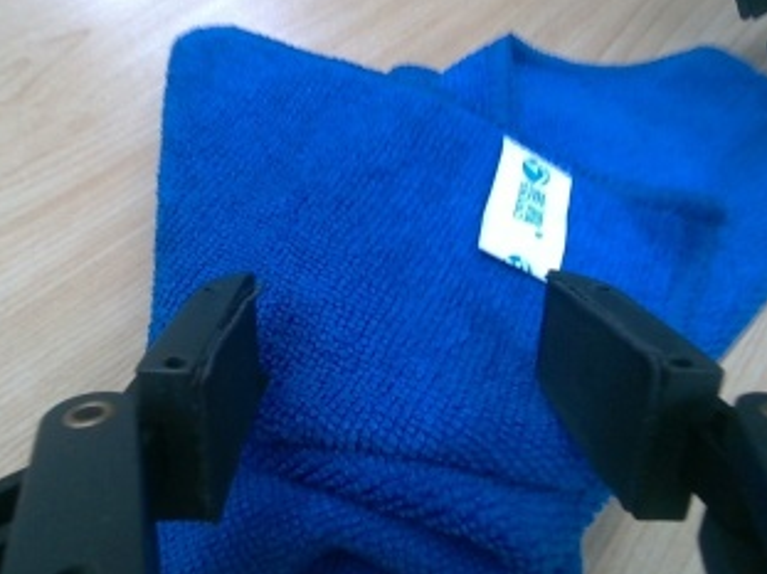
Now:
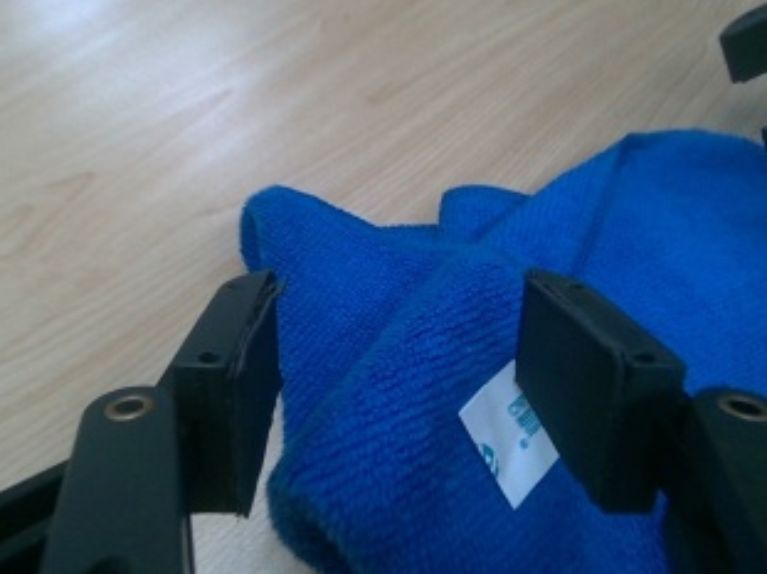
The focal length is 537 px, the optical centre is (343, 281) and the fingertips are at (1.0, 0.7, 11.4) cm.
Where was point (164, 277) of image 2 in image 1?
[151, 119]
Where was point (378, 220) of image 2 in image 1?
[368, 68]
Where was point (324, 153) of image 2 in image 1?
[318, 8]
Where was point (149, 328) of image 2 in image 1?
[133, 163]
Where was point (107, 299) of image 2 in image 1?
[95, 138]
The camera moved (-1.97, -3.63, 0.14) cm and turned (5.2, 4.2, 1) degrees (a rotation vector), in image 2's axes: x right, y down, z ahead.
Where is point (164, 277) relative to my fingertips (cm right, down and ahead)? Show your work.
In image 1: (151, 119)
Lens distortion: small
Corrected for the turn = (151, 119) rotated by (-5.2, -4.2, -1) degrees = (108, 171)
Parallax in y = 171 - 277 = -106 px
Pixels from centre = 171 - 281 = -110 px
Depth = (focal length * move down - pixels from centre * move ahead) / parallax = (537 * (-3.63) - (-110) * 0.14) / (-106) = (-1949.31 - (-15.4)) / (-106) = -1933.91 / (-106) = 18.2 cm
Right of the camera = (x - centre x) * depth / focal length = (164 - 343) * 18.2 / 537 = -6.1 cm
Down from the camera = (y - centre y) * depth / focal length = (277 - 281) * 18.2 / 537 = -0.1 cm
From the fingertips = (right, down, depth) - fingertips = (-6.1, -0.1, 18.2) - (1.0, 0.7, 11.4) = (-7.1, -0.8, 6.8) cm
Between the fingers? no
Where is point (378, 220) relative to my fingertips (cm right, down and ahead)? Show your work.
In image 1: (368, 68)
Lens distortion: small
Corrected for the turn = (368, 68) rotated by (-5.2, -4.2, -1) degrees = (325, 123)
Parallax in y = 123 - 220 = -97 px
Pixels from centre = 123 - 281 = -158 px
Depth = (focal length * move down - pixels from centre * move ahead) / parallax = (537 * (-3.63) - (-158) * 0.14) / (-97) = (-1949.31 - (-22.12)) / (-97) = -1927.19 / (-97) = 19.9 cm
Right of the camera = (x - centre x) * depth / focal length = (378 - 343) * 19.9 / 537 = 1.3 cm
Down from the camera = (y - centre y) * depth / focal length = (220 - 281) * 19.9 / 537 = -2.3 cm
From the fingertips = (right, down, depth) - fingertips = (1.3, -2.3, 19.9) - (1.0, 0.7, 11.4) = (0.3, -3.0, 8.5) cm
Between the fingers? no
